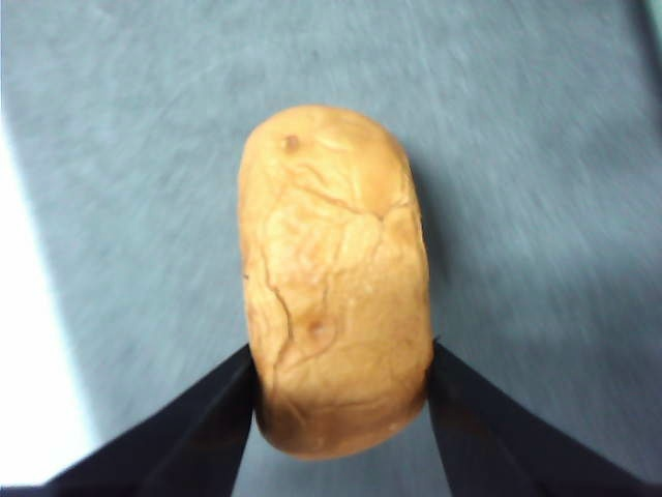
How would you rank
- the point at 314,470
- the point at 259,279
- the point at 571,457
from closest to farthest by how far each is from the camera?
the point at 571,457 → the point at 259,279 → the point at 314,470

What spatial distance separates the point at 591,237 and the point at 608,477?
0.346 feet

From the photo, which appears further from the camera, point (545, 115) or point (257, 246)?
point (545, 115)

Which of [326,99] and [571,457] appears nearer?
[571,457]

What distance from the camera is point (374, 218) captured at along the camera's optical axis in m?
0.106

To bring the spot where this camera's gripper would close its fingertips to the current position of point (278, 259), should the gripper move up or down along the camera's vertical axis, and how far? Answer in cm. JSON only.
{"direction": "up", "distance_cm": 2.7}

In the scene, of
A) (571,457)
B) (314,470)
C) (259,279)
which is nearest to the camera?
(571,457)

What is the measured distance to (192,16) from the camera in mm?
157

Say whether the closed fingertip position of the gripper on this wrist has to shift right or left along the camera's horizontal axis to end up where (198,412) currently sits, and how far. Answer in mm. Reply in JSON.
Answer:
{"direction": "left", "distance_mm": 27}

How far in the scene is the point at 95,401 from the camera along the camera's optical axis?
0.155 meters

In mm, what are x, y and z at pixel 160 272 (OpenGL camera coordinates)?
(-59, -9, -156)

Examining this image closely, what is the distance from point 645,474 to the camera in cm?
15.3

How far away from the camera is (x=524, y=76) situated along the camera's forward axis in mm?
156

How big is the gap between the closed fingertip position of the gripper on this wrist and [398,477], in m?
0.058

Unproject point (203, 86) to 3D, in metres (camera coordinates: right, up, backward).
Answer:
(-0.045, 0.054, -0.156)

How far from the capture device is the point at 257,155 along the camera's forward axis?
11.2cm

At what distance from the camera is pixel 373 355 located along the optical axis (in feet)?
0.339

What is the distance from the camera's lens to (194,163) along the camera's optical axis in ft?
0.512

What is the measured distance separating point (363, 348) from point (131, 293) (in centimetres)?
9.1

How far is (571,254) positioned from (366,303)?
0.290ft

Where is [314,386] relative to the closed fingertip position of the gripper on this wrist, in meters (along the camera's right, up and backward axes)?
(-0.006, -0.001, 0.022)

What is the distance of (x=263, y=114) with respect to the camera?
156mm

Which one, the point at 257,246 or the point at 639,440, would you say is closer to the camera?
the point at 257,246

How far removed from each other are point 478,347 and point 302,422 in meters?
0.077

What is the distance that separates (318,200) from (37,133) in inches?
4.44

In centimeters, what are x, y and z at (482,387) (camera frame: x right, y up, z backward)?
(2.9, -2.9, -9.5)
